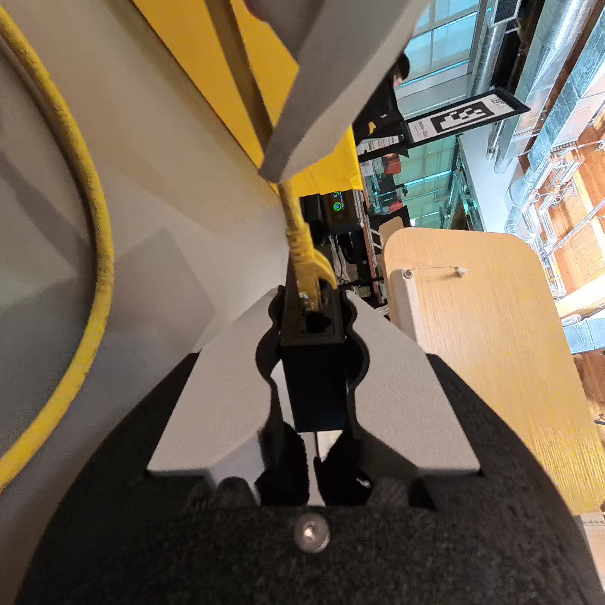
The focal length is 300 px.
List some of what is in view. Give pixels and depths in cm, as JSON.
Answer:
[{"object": "switch", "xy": [313, 376], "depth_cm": 11.3}]

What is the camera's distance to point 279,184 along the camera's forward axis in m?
0.100

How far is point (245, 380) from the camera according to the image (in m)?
0.084

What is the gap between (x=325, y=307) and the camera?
0.123 metres

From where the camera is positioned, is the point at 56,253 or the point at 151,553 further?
the point at 56,253

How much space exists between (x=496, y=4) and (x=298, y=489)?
6.009 meters

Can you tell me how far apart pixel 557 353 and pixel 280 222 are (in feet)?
1.246

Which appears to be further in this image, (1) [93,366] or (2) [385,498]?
(1) [93,366]

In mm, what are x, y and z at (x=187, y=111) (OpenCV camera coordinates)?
(-80, -134, 230)

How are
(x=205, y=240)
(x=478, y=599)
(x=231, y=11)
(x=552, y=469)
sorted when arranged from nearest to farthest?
(x=478, y=599)
(x=231, y=11)
(x=205, y=240)
(x=552, y=469)

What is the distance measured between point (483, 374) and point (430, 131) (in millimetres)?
861

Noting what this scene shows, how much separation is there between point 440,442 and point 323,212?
484 millimetres

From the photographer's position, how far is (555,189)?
3.943 metres

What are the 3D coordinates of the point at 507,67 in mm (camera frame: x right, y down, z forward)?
(3350, -3785, 5033)

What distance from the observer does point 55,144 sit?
0.424 feet

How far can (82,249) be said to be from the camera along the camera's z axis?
129 mm

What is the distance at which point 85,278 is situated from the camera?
0.416 feet

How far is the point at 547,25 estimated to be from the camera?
3.186m
